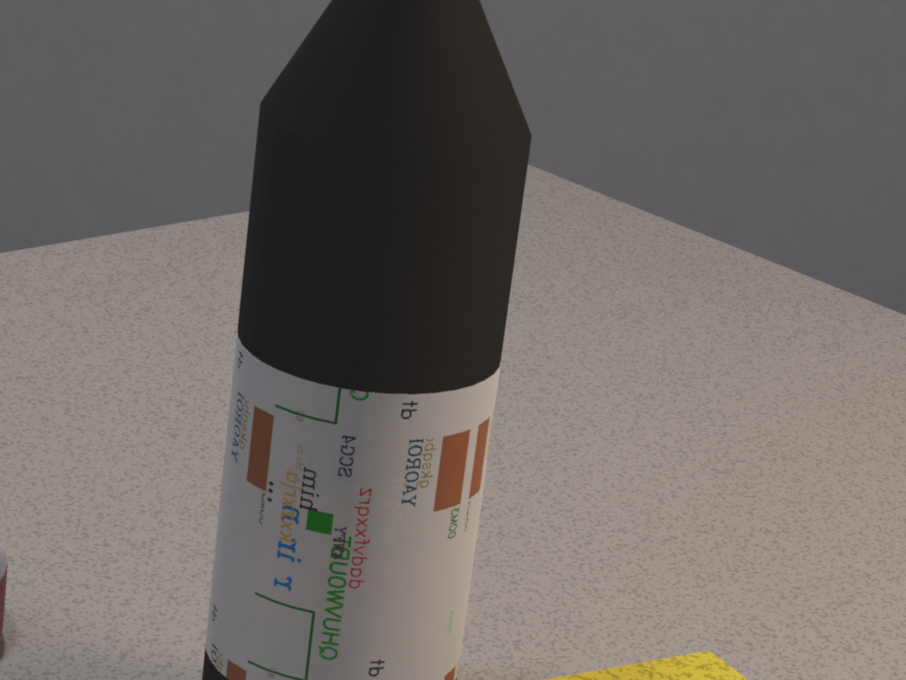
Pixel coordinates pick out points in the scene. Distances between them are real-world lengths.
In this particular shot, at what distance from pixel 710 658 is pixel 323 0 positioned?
2473 mm

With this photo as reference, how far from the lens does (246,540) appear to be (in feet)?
2.903

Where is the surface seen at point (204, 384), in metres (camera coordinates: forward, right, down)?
(1.260, -0.116, 0.021)

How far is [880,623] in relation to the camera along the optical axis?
1104mm

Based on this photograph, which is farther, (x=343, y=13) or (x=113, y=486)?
(x=113, y=486)

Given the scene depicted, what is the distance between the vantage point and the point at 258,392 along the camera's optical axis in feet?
2.849

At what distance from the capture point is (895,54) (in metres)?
3.430

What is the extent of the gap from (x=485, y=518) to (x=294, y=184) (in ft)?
1.130

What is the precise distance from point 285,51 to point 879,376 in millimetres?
2098

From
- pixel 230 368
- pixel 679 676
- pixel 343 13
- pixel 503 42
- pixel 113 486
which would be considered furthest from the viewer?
pixel 503 42

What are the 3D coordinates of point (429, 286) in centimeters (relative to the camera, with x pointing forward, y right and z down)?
(84.2, -0.7, -1.7)

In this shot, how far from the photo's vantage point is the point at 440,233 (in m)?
0.837

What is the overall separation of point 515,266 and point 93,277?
241mm

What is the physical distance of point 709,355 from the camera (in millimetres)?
1382

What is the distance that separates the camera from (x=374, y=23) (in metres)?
0.832

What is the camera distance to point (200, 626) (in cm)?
102.6

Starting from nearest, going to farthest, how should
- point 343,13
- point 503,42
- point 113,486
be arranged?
point 343,13 → point 113,486 → point 503,42

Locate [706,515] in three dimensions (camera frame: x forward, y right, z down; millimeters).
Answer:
(1187, 112, 77)

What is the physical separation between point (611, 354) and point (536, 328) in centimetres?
4.6

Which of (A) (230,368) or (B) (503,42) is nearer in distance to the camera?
(A) (230,368)

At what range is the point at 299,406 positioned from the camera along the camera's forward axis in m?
0.858

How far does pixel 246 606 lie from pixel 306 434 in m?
0.069

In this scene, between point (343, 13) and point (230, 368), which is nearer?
point (343, 13)
